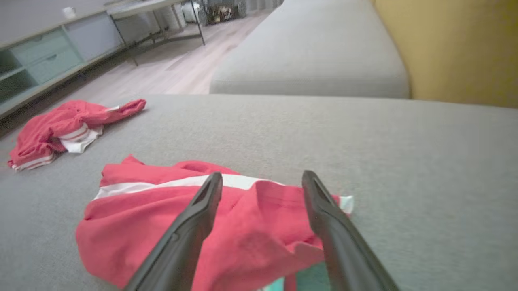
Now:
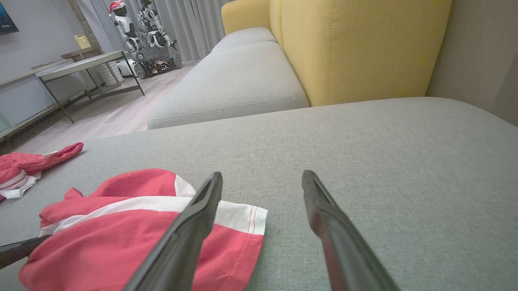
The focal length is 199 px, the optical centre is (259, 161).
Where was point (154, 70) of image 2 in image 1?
[217, 18]
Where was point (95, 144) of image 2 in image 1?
[158, 102]
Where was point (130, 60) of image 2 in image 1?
[195, 4]
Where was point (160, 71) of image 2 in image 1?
[222, 19]
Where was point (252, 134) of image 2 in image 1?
[351, 134]
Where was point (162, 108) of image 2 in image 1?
[228, 68]
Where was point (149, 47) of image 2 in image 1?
out of view
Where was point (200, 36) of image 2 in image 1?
out of view
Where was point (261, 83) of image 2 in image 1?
[351, 54]
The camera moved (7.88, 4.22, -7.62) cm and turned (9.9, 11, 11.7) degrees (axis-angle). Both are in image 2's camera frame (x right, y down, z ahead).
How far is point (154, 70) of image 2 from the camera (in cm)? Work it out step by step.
Match in image 1: (217, 18)
Lens distortion: small
With the camera's turn undone = (217, 18) rotated by (-9.9, -11, -11.7) degrees = (157, 71)
Disparity in x = 157 - 154 = 3 px, too small to triangulate
Depth ≈ 298.3 cm
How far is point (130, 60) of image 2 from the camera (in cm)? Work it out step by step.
Match in image 1: (195, 4)
Lens distortion: small
With the camera's turn undone = (195, 4) rotated by (-9.9, -11, -11.7) degrees = (132, 61)
Disparity in x = 132 - 130 = 2 px, too small to triangulate
Depth ≈ 303.4 cm
